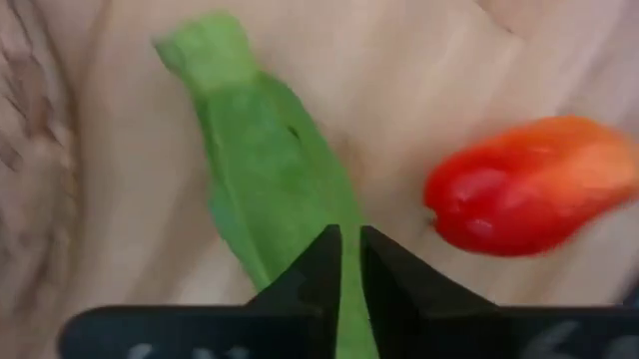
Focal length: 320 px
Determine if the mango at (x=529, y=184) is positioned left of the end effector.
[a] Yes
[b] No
[b] No

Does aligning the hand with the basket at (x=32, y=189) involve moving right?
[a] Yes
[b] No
[b] No

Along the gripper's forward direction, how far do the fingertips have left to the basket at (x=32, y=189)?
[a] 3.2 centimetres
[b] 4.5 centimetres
[a] 3.2 centimetres

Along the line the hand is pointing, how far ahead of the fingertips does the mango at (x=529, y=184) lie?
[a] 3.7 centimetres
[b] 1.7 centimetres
[a] 3.7 centimetres

